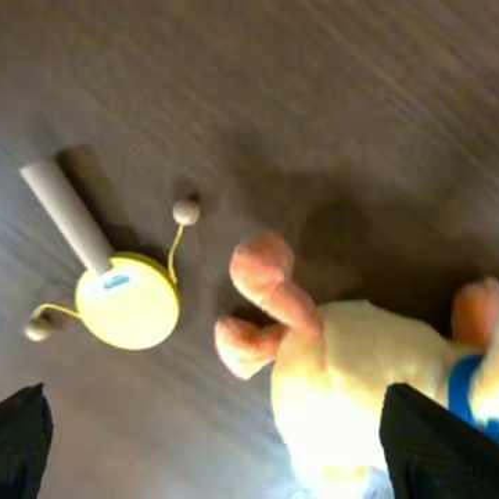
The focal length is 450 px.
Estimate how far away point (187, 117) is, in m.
0.197
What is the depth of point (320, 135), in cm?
19.0
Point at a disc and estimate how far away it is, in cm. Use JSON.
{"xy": [129, 297], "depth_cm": 21.6}
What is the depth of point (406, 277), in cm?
20.3
